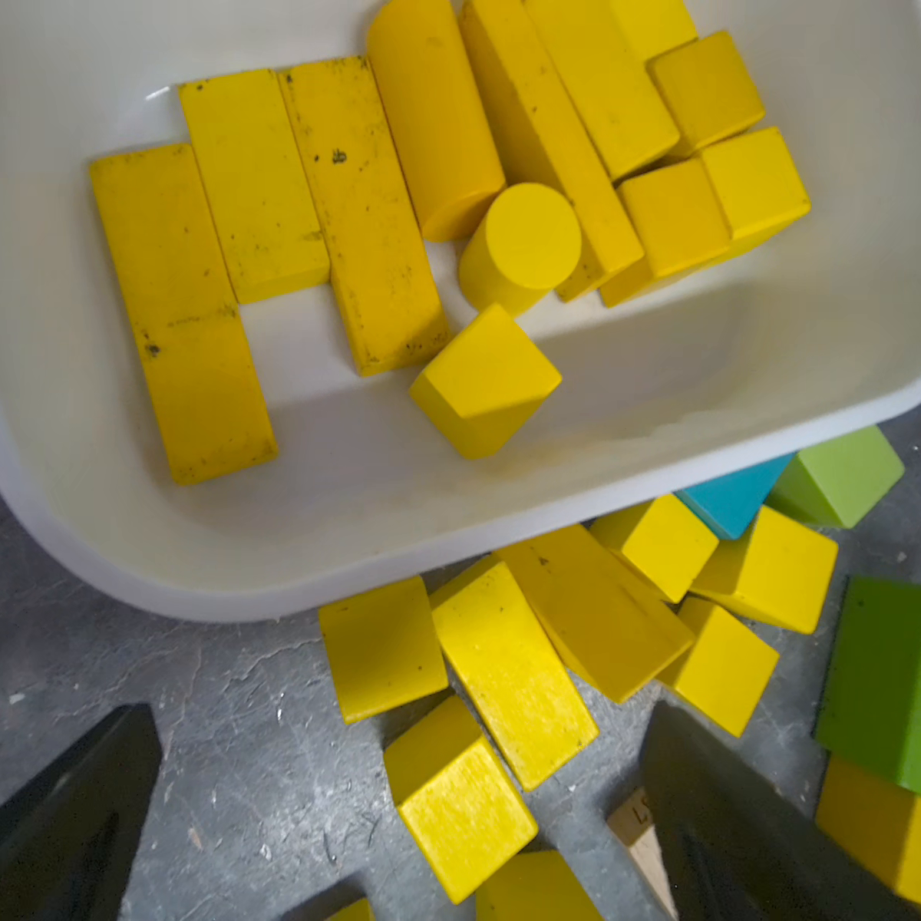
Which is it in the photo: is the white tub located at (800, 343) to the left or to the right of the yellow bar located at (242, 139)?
right
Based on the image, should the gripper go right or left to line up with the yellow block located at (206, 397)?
left
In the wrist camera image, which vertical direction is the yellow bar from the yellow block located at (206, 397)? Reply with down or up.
up
